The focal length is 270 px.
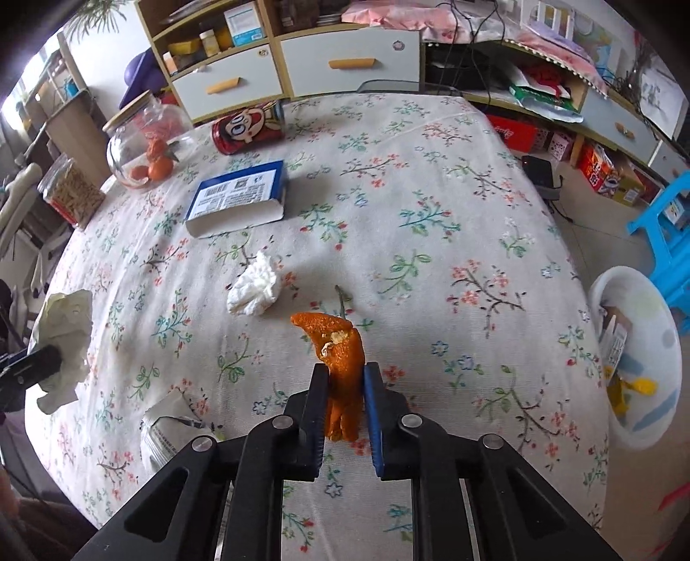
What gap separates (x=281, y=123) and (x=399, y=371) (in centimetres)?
27.6

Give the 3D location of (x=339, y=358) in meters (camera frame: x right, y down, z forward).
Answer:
(-0.003, 0.025, 0.121)

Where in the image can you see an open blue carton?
(239, 199)

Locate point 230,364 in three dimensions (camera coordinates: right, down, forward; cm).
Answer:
(-7.5, 3.9, 15.8)

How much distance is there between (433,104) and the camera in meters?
0.271

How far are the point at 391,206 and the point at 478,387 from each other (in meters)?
0.145

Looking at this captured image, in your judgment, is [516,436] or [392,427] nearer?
[392,427]

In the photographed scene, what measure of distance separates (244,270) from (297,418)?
0.451 ft

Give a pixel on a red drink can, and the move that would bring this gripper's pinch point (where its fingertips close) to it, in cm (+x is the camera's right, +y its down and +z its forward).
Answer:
[248, 127], offset (-10.9, -22.9, 10.2)

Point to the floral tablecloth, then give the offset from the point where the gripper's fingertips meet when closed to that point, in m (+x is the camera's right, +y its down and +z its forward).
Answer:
(431,242), offset (0.060, -0.080, 0.051)

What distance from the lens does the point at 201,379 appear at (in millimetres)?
156

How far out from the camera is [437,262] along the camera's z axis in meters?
0.172

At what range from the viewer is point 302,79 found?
1.785ft

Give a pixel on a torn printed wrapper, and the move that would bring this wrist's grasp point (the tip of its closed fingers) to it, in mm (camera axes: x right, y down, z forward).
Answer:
(170,430), offset (-112, 43, -3)

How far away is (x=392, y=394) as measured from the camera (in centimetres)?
9.6

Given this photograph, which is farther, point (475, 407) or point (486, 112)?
point (486, 112)

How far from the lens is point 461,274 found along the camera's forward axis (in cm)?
16.6

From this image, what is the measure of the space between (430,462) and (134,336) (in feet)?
0.774

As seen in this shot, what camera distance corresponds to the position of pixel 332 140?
24.9 cm

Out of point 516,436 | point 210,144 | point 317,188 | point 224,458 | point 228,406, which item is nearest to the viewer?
point 224,458

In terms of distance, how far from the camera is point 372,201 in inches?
7.93

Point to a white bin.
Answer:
[638,363]
